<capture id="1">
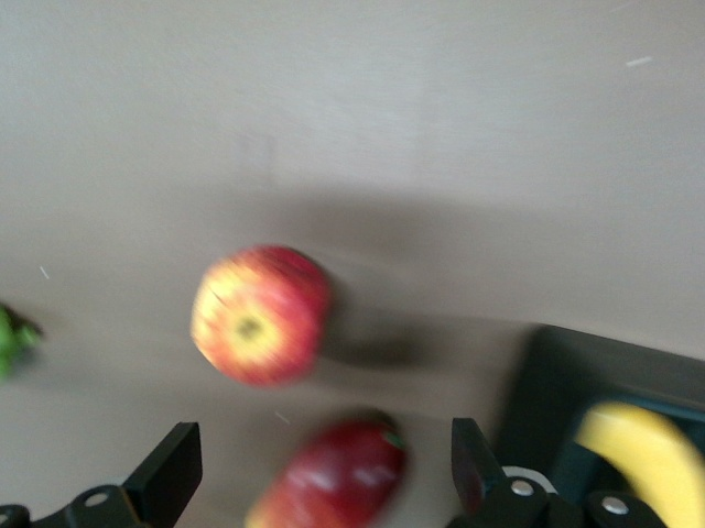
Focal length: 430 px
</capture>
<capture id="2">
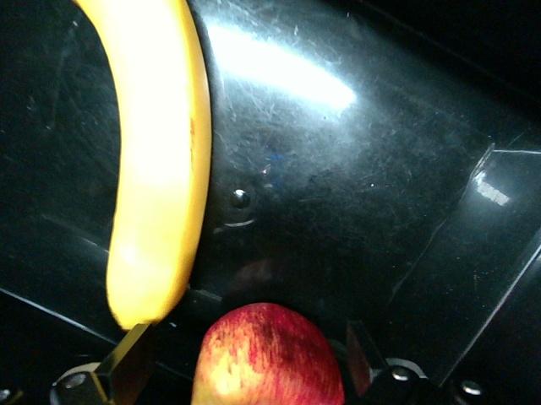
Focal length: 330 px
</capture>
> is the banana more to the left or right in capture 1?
Right
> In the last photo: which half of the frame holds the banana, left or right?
Left
